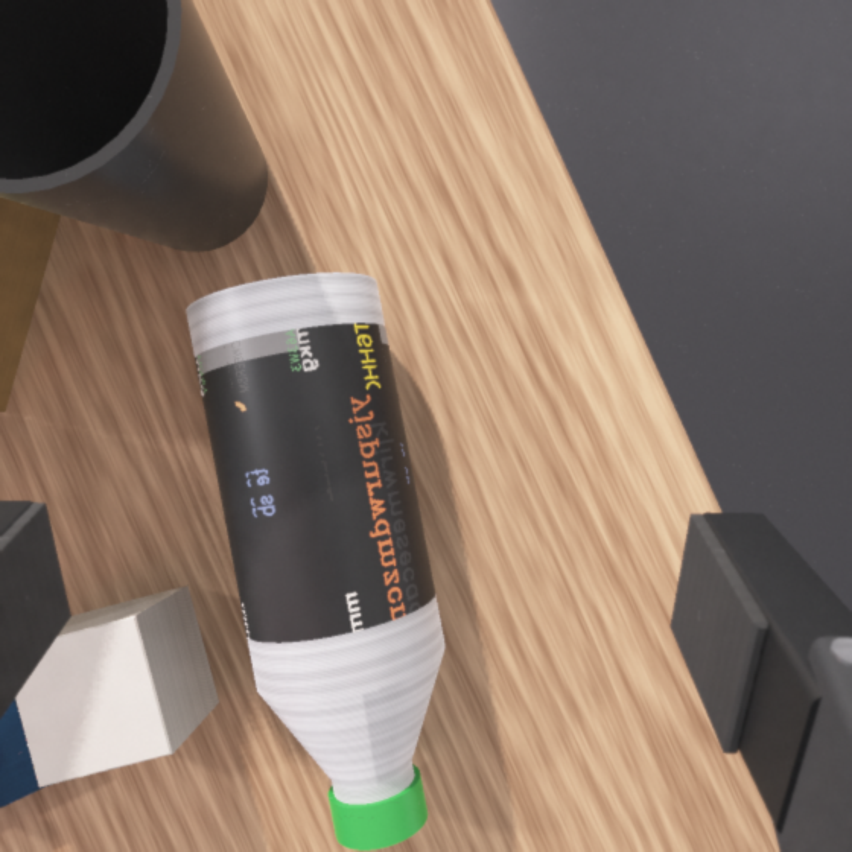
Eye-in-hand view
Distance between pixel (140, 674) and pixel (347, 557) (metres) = 0.079
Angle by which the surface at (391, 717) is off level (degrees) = 42
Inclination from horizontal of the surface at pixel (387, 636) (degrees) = 34
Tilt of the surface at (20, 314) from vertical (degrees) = 0
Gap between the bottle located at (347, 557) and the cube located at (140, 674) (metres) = 0.028
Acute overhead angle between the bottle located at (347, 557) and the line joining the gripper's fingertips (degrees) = 78
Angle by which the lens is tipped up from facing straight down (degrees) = 4
